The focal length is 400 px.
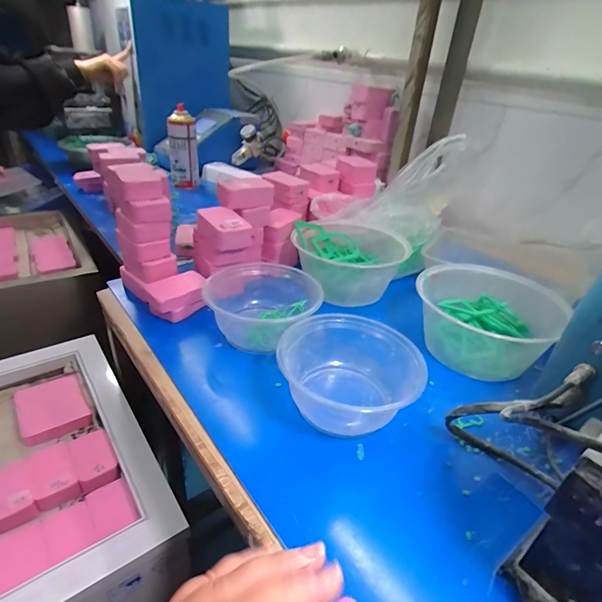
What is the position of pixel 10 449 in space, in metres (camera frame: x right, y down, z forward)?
(-0.392, 0.201, 0.536)

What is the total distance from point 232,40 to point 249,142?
0.352 meters

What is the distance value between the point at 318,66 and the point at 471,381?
88.9 centimetres

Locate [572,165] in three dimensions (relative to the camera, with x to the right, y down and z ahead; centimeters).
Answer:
(45.7, -22.9, 66.8)

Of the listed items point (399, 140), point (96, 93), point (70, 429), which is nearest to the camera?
point (70, 429)

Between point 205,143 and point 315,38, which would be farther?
point 315,38

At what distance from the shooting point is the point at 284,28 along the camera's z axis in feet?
3.978

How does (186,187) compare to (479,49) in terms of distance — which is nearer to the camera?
(479,49)

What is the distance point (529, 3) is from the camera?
65.9 centimetres

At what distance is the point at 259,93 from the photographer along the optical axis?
3.959 ft

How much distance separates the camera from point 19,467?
48.1 cm

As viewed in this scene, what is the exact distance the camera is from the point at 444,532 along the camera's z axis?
29.3 cm

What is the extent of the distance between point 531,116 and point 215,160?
0.732 metres

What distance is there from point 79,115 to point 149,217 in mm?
880

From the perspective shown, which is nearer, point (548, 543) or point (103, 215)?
point (548, 543)

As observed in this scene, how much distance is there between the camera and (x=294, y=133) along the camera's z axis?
107.1cm

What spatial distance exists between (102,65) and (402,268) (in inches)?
35.70

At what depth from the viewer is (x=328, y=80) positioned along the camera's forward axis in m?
1.032

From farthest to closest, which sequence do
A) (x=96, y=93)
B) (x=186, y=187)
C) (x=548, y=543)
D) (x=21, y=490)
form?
(x=96, y=93)
(x=186, y=187)
(x=21, y=490)
(x=548, y=543)

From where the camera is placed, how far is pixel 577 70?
24.75 inches

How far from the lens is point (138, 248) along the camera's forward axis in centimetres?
48.4

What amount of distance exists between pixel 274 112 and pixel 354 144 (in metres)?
0.470

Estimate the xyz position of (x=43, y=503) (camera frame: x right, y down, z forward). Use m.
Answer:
(-0.299, 0.235, 0.460)
